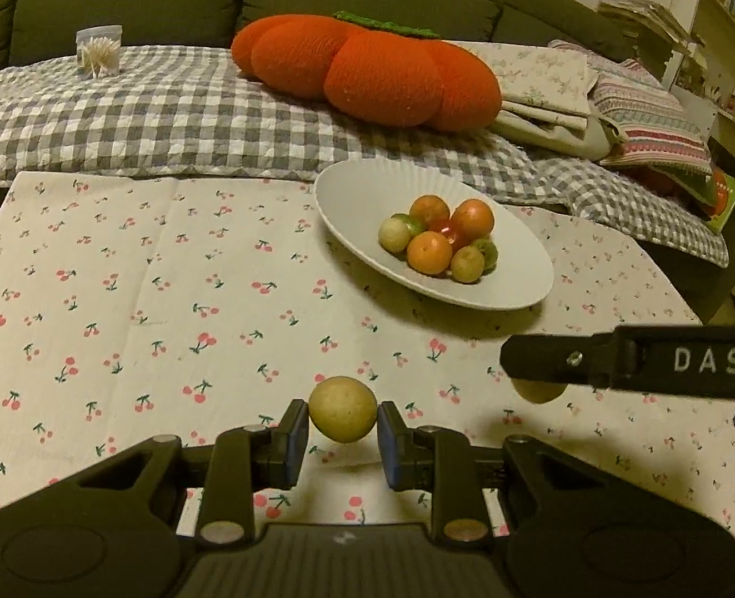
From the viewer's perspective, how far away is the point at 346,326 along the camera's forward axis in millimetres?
265

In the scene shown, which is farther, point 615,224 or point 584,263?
point 615,224

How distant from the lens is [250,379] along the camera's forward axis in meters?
0.222

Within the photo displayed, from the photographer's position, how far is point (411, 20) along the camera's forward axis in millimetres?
762

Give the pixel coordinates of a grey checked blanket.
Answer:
(155, 112)

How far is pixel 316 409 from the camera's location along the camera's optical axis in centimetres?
14.7

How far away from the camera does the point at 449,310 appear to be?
299 mm

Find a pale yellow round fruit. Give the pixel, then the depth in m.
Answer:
(342, 409), 0.144 m

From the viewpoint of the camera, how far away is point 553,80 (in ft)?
2.020

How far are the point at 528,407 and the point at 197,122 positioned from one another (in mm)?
388

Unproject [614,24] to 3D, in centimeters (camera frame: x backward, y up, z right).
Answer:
(-92.3, 87.6, 80.1)

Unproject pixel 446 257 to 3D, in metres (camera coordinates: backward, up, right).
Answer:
(-0.309, 0.032, 0.060)

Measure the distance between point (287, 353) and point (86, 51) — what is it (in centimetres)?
52.4

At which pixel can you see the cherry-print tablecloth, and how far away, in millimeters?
(127, 301), 237 millimeters

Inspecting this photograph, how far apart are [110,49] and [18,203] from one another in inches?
11.79

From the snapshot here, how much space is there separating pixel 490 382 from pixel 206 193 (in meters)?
0.292

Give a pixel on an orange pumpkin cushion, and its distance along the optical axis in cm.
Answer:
[371, 70], 37.4 cm

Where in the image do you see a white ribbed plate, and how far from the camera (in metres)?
(510,284), 0.311 metres

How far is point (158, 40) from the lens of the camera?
0.655 meters

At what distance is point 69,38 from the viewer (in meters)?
0.584

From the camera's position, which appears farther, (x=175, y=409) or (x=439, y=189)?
(x=439, y=189)

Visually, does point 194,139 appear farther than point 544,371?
Yes
